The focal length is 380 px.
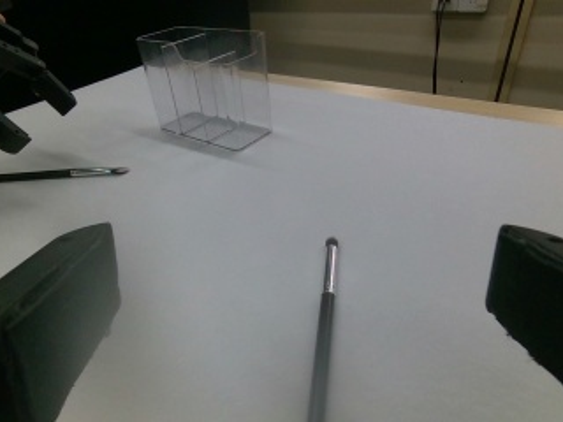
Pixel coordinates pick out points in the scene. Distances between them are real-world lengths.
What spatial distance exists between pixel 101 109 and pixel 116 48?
21.49 inches

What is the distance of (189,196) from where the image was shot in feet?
1.037

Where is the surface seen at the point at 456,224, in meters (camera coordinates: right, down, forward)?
(0.118, 0.009, 0.262)

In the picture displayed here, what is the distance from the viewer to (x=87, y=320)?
74 mm

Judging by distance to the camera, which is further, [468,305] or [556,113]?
[556,113]

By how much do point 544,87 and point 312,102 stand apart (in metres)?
1.216

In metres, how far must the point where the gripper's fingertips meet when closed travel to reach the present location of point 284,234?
0.153

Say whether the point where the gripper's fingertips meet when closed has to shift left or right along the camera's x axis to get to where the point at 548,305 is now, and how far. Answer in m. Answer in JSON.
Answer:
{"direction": "right", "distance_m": 0.045}

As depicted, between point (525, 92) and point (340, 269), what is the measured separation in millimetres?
1435

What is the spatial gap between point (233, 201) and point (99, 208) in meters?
0.112

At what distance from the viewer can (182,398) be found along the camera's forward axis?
17.4 centimetres

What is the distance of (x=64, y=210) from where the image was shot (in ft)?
1.026

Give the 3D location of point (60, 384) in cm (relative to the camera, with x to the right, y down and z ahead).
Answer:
(-3.9, 3.1, 6.6)

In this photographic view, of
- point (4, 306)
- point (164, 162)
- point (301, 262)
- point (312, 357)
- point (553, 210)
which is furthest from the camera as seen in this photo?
point (164, 162)

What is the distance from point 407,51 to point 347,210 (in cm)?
137.0

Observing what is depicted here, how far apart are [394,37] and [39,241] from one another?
57.92 inches

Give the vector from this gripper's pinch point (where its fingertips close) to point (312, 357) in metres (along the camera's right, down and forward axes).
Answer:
(0.010, 0.065, 0.075)

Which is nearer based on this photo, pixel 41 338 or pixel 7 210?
pixel 41 338

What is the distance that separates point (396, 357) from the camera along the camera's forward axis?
18.4cm

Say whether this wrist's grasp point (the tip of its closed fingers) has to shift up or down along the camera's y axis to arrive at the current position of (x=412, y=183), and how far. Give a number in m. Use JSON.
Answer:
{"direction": "up", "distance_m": 0.028}

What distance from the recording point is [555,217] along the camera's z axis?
260mm

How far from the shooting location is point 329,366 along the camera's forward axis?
0.183 meters

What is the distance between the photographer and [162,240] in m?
0.270

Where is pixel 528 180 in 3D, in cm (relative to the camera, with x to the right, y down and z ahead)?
(18.9, -2.4, 29.9)

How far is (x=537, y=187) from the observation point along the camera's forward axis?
290 millimetres

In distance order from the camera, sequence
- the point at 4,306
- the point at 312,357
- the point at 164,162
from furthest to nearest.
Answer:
the point at 164,162 > the point at 312,357 > the point at 4,306

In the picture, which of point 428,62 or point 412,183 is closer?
point 412,183
